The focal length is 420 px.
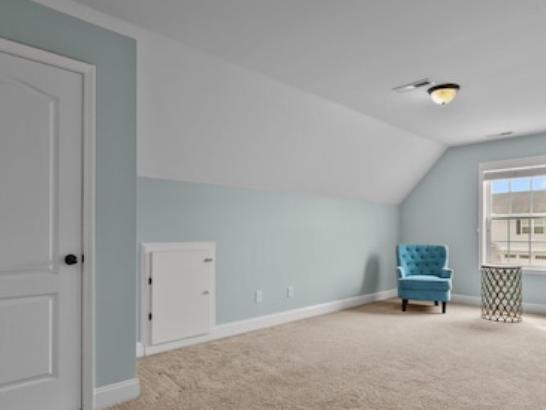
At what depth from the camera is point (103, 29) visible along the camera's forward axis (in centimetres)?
282

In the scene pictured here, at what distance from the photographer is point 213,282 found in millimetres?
4341

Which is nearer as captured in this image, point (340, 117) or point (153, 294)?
point (153, 294)

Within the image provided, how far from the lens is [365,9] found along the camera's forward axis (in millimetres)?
2698

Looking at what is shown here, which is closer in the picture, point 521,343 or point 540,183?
point 521,343

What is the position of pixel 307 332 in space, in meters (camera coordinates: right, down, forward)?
(0.39, 1.42, 4.51)

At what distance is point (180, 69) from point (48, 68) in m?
1.07

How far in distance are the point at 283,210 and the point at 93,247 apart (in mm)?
2896

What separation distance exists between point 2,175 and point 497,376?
3569 millimetres

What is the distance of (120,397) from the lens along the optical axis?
269 centimetres

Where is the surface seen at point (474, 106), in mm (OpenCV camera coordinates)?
(2184, -1039, 4544)

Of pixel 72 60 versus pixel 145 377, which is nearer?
pixel 72 60

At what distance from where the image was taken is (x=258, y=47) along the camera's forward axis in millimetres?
3272

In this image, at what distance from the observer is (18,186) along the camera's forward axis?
95.1 inches

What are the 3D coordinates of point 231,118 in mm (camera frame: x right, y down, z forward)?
(-381, -788, 4041)

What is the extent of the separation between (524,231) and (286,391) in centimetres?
456

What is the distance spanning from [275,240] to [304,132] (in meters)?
1.33

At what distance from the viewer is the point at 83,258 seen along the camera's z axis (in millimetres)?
2612

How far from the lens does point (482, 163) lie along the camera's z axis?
614 centimetres

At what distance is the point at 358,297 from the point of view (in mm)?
6256

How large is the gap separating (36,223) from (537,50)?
11.9 ft

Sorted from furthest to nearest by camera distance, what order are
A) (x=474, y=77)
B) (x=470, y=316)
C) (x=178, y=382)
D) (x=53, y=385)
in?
(x=470, y=316) → (x=474, y=77) → (x=178, y=382) → (x=53, y=385)

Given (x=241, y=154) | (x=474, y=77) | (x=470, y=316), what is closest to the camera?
(x=474, y=77)
